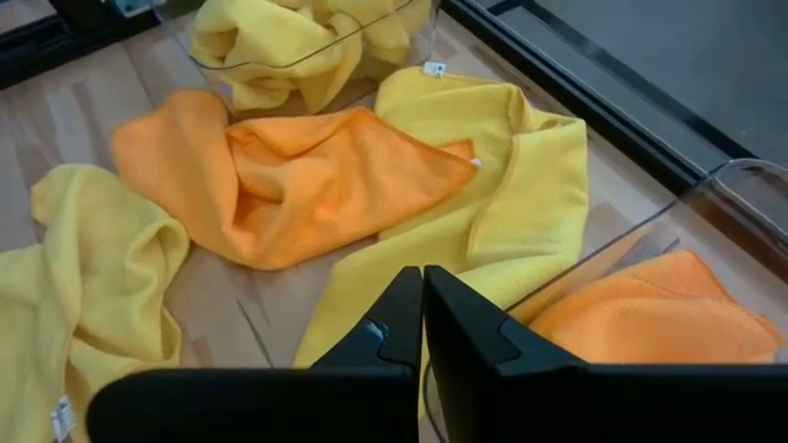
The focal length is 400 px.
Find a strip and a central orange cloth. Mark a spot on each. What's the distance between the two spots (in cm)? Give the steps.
Strip: pixel (517, 185), depth ≈ 31.6 cm
Central orange cloth: pixel (289, 179), depth ≈ 31.7 cm
Difference across the image ≈ 18.0 cm
Depth difference = 31.7 − 31.6 = 0.1 cm
Total distance = √(difference across the image² + depth difference²) = √(18.0² + 0.1²) = 18.0 cm
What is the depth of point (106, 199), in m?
0.358
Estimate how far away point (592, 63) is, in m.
1.602
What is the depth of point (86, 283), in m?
0.310
